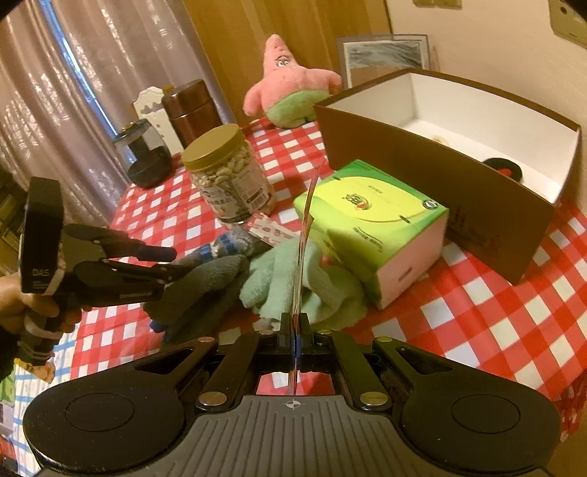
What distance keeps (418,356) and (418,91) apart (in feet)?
1.737

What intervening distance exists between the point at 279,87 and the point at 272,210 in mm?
309

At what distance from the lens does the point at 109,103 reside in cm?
115.1

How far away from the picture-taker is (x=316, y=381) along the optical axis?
0.779 ft

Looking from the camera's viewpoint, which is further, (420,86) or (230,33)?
(230,33)

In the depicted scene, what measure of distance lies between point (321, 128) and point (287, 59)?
318 millimetres

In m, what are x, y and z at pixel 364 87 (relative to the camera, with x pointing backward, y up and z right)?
(-0.383, 0.274, 0.117)

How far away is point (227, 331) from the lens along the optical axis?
0.995ft

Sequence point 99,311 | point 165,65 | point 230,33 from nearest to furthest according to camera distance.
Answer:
point 99,311 < point 230,33 < point 165,65

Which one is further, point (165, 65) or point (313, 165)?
point (165, 65)

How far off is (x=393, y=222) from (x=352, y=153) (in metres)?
0.179

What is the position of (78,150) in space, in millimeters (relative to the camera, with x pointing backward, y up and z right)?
(-1279, 662, -1383)

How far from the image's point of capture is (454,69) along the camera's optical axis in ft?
1.362

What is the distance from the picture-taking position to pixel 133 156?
56.5 cm

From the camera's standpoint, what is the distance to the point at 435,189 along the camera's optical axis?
26.2 cm

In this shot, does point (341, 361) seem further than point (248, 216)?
No

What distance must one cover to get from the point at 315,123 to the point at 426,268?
1.469ft

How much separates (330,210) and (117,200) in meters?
1.903

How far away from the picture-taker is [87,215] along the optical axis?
1629 mm

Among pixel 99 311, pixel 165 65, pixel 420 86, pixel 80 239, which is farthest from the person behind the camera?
pixel 165 65

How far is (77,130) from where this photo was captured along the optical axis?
3.855 ft

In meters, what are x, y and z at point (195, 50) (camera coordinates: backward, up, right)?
(-1.089, 1.071, -0.515)

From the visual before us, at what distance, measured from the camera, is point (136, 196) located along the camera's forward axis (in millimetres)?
616
